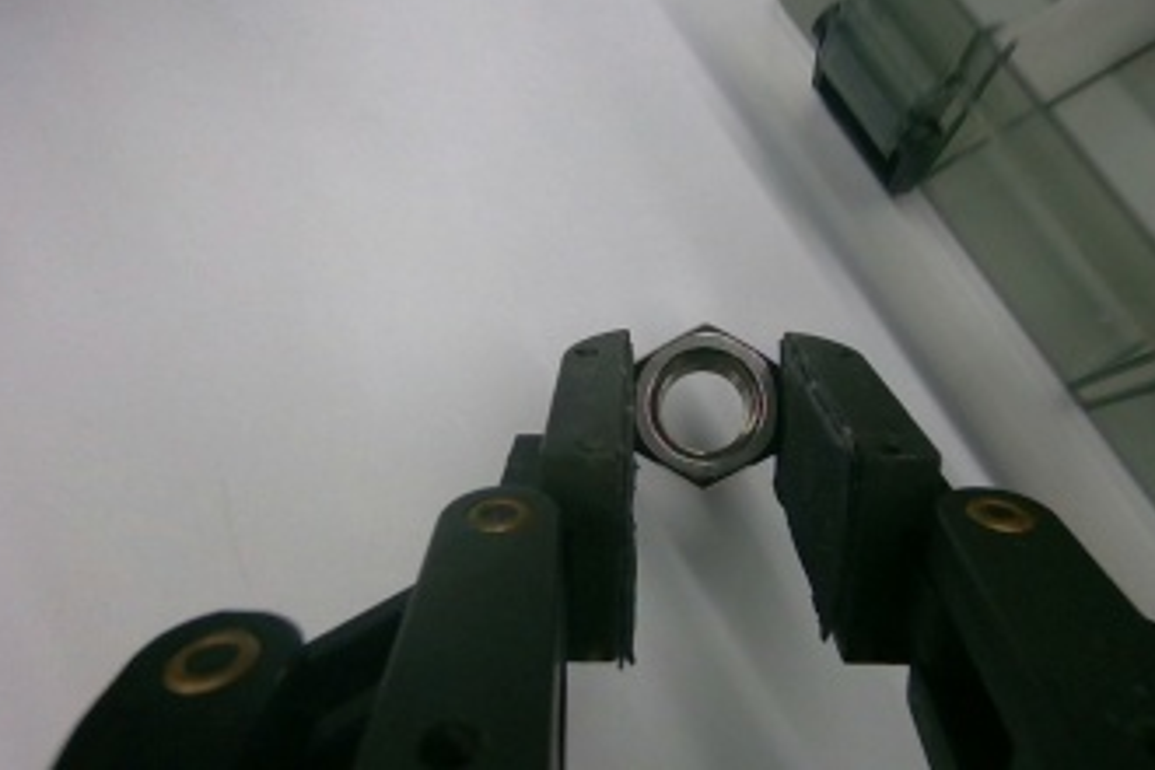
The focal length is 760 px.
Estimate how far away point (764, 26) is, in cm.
15.4
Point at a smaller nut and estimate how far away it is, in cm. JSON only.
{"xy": [701, 351], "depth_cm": 9.8}
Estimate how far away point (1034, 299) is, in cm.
12.7
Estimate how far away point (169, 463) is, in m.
0.14
